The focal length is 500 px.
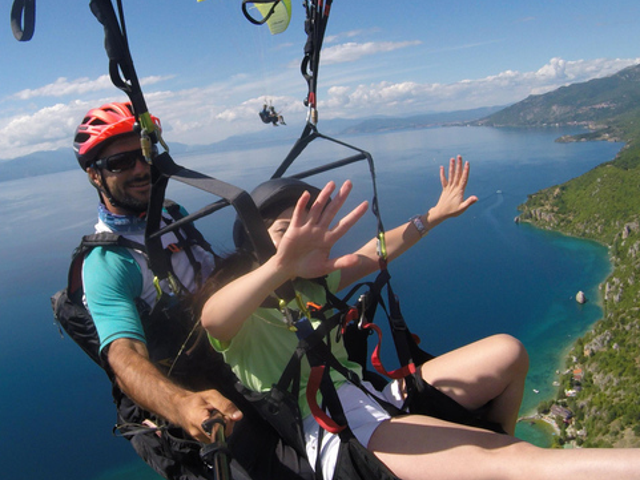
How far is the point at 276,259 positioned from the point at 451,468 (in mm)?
998

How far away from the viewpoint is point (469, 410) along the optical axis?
2209 mm

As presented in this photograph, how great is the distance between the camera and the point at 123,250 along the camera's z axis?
2.14m

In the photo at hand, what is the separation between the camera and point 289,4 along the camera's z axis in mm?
3542

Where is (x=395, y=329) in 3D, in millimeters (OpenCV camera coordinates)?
(351, 414, 2347)

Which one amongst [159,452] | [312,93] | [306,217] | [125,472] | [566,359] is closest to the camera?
[306,217]

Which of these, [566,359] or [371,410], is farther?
[566,359]

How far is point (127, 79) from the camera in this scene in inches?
74.6

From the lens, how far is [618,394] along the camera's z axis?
2769 cm

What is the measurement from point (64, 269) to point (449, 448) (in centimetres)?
5147

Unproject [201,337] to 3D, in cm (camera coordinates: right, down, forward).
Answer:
(-49, 40, 204)

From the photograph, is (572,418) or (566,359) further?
(566,359)

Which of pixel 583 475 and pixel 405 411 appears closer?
pixel 583 475

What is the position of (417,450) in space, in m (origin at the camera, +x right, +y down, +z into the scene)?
(0.35, 0.77, 1.87)

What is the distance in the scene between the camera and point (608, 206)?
53.5 m

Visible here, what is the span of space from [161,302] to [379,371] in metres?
1.16

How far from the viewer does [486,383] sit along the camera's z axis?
2.18 metres

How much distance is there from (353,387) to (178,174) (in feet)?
3.87

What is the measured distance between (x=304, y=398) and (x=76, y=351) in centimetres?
4023

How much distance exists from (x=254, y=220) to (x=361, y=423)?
96 cm

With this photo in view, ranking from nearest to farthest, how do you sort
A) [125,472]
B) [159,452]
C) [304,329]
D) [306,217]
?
1. [306,217]
2. [304,329]
3. [159,452]
4. [125,472]

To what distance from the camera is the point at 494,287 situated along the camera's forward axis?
3994cm

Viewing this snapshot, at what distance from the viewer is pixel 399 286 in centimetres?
4015
